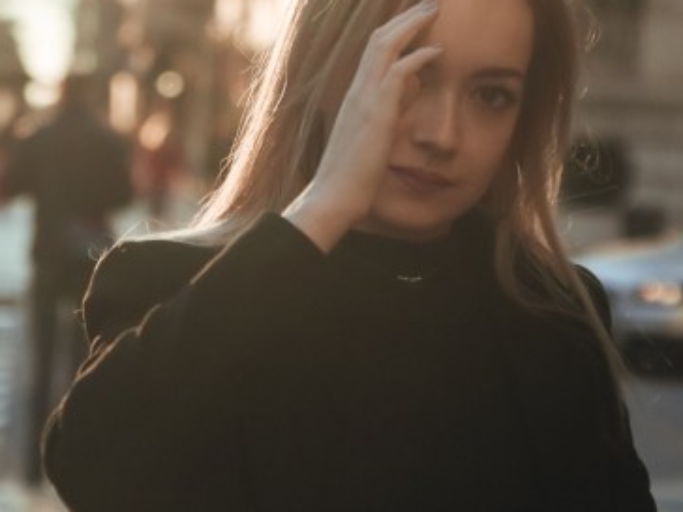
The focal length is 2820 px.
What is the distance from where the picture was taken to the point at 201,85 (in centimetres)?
6997

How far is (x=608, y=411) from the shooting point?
102 inches

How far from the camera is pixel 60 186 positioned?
1283cm

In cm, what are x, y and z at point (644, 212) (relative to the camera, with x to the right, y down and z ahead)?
(379, -54, 3546)

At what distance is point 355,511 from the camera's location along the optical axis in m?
2.44

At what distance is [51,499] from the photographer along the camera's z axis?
1257cm

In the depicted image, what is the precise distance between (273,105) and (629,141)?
37892 mm

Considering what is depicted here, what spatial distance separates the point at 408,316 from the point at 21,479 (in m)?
10.9

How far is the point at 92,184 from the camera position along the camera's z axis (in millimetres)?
12834

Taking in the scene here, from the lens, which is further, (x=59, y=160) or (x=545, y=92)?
(x=59, y=160)

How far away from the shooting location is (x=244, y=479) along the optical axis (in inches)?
96.6

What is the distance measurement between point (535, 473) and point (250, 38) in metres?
53.0

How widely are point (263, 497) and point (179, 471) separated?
8 centimetres

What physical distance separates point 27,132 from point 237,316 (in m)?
10.8

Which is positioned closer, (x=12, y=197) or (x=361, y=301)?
(x=361, y=301)

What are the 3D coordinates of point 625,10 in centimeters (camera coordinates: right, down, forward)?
(406, -351, 4042)

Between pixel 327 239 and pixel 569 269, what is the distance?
13.8 inches

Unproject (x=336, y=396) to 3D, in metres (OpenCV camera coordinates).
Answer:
(0.00, 0.12, 2.48)

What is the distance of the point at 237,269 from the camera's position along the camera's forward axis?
2417mm

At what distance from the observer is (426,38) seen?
253 centimetres

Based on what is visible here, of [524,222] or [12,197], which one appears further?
[12,197]
